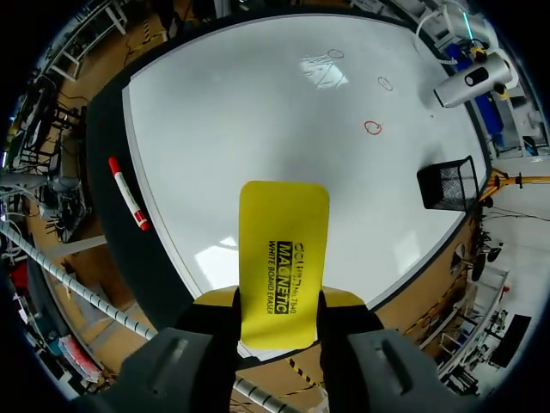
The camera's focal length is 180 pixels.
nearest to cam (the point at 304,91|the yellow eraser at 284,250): yellow eraser at 284,250
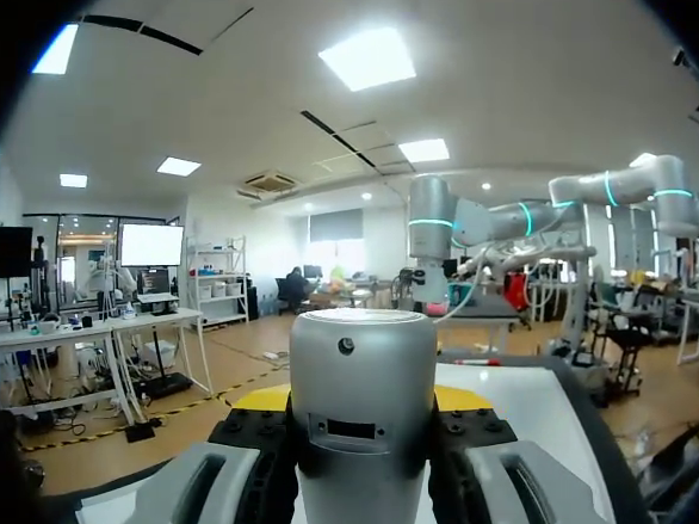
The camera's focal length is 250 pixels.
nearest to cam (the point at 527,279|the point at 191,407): point at 191,407
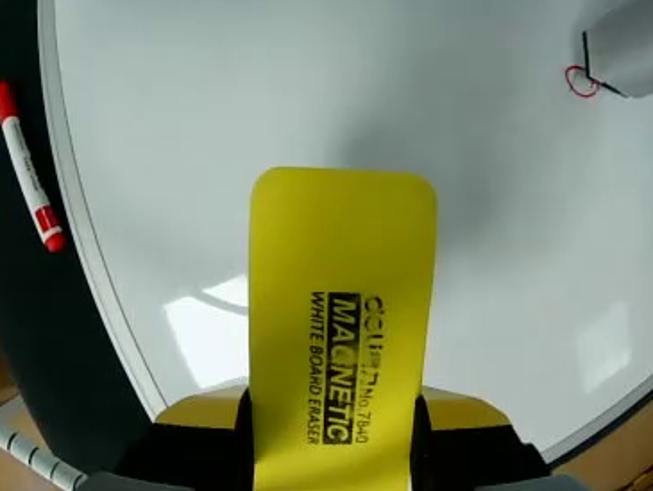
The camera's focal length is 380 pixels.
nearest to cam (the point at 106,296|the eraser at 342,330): eraser at 342,330
